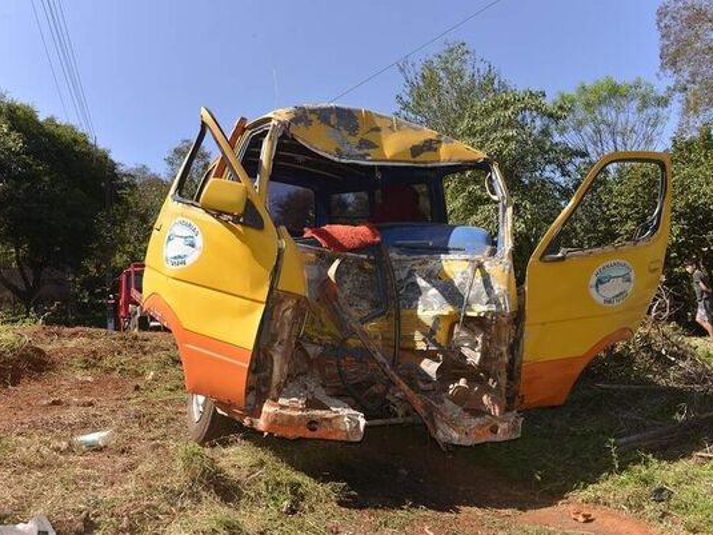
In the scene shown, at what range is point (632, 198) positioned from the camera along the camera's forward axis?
16.4 m

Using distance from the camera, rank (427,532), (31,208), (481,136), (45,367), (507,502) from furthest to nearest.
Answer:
(31,208) → (481,136) → (45,367) → (507,502) → (427,532)

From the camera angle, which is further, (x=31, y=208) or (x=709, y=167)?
(x=31, y=208)

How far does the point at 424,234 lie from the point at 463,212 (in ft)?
29.3

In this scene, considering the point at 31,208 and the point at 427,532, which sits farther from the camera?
the point at 31,208

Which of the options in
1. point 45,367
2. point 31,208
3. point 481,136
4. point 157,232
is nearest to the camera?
point 157,232

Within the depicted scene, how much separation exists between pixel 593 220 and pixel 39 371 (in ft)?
43.0

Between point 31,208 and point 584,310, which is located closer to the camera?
point 584,310

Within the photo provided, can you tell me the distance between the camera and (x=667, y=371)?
6243mm

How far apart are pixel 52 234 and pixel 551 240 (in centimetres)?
2254

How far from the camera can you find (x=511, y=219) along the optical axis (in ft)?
15.9

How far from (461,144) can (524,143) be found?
10.8 meters

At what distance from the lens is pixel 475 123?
16360 mm

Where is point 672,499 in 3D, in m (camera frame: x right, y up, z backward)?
(1.85, -1.36, -3.96)

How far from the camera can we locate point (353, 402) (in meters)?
4.38

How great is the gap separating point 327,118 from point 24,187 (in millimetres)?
20550

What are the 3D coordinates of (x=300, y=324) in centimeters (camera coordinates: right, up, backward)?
(-33, -34, -400)

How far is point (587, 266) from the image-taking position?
445 centimetres

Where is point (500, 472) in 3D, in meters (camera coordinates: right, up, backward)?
(1.05, -1.50, -4.95)

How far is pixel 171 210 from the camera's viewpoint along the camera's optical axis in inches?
191

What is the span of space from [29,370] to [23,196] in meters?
15.9

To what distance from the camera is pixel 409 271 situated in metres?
4.56

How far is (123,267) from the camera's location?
30349mm
